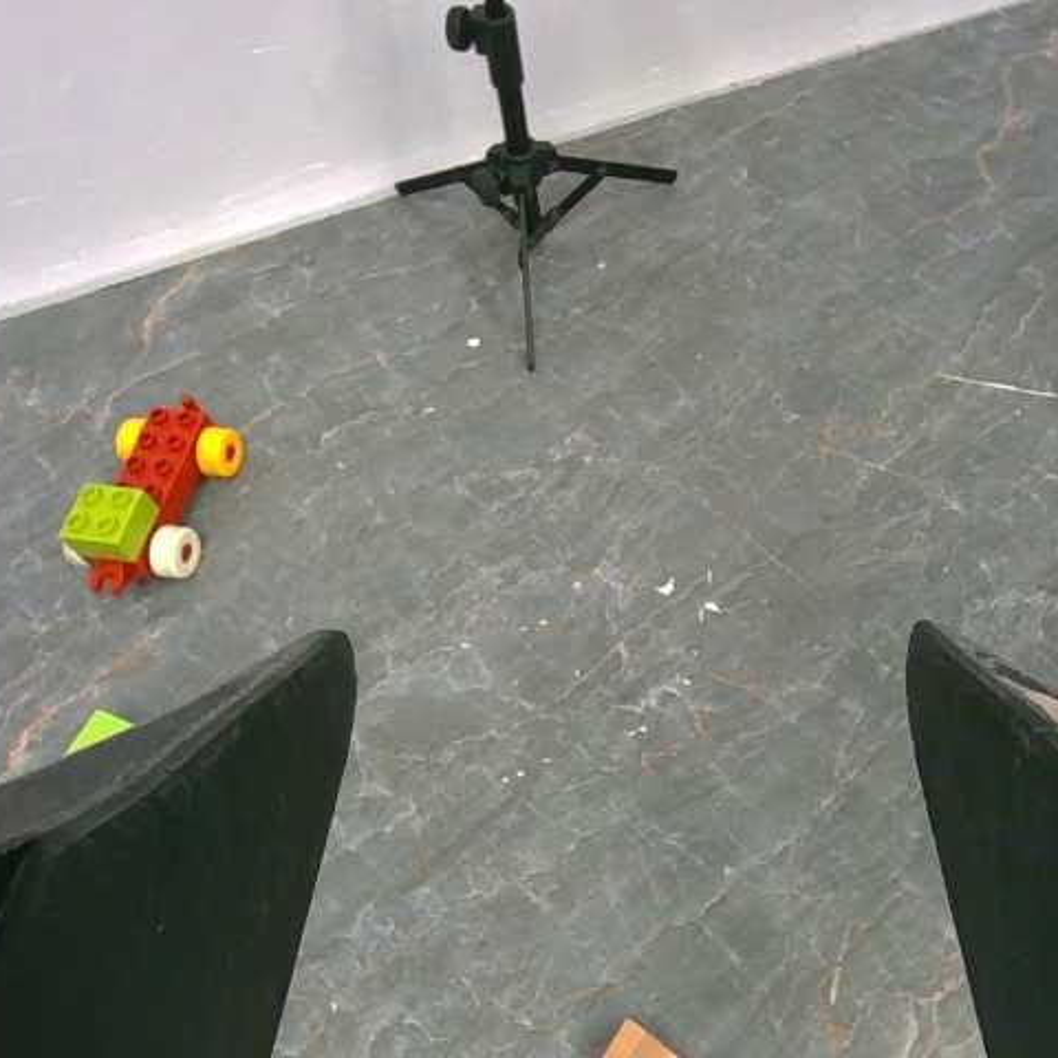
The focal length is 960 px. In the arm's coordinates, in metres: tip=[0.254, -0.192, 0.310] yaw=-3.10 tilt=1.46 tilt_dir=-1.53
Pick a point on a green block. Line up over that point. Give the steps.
Green block: at (113, 512)
Where the gripper would land: (655, 962)
Offset right in the picture ≈ -0.261 m
Offset up in the picture ≈ 0.198 m
Picture right, in the arm's axes = (cos(yaw), sin(yaw)) = (cos(-3.10), sin(-3.10)) = (-0.999, -0.042)
Picture up, in the arm's axes = (-sin(yaw), cos(yaw)) = (0.042, -0.999)
Move = offset right × picture right + offset up × picture up = -0.261 × (-0.999, -0.042) + 0.198 × (0.042, -0.999) = (0.269, -0.187) m
Goal = tip + move = (0.254, -0.192) + (0.269, -0.187) = (0.523, -0.379) m
Length of the move = √(0.269² + (-0.187)²) = 0.328 m
Lined up before moving (within 0.02 m)? 0.328 ≥ 0.02, so no
